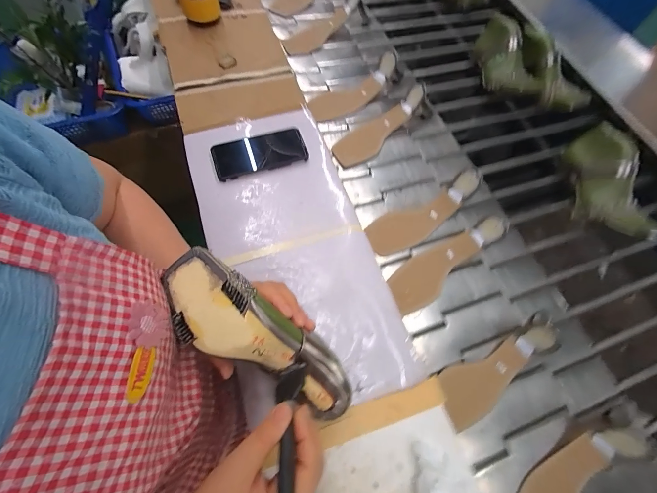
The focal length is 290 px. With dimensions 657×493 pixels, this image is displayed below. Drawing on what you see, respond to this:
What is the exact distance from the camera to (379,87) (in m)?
0.670

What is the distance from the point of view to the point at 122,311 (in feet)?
0.760

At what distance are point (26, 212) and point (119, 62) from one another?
82.3cm

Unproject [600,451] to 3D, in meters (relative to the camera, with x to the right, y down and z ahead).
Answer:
(0.369, 0.278, 0.386)

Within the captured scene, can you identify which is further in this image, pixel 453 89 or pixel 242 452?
pixel 453 89

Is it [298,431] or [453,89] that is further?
[453,89]

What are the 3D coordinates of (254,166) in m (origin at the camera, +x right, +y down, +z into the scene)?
(-0.132, -0.143, 0.520)

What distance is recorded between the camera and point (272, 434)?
23.4 cm

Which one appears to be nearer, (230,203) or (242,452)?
(242,452)

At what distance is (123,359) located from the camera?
0.224 m

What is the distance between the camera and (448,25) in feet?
2.718

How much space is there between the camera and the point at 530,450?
416 millimetres

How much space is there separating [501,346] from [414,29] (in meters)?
0.835

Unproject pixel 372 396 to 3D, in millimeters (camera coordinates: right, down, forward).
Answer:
(59, 199, 381)

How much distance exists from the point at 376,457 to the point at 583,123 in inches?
33.55

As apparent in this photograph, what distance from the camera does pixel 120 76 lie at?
2.538 feet

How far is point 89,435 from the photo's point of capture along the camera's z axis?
7.69 inches

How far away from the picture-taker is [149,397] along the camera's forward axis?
23.5 centimetres

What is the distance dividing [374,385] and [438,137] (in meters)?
0.531

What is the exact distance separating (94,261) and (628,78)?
1348 millimetres

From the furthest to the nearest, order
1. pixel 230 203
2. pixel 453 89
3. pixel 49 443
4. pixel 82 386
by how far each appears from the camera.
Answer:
pixel 453 89 > pixel 230 203 > pixel 82 386 > pixel 49 443

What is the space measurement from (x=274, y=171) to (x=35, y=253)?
1.211 ft

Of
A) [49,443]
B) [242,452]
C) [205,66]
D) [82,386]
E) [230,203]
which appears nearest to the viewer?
[49,443]
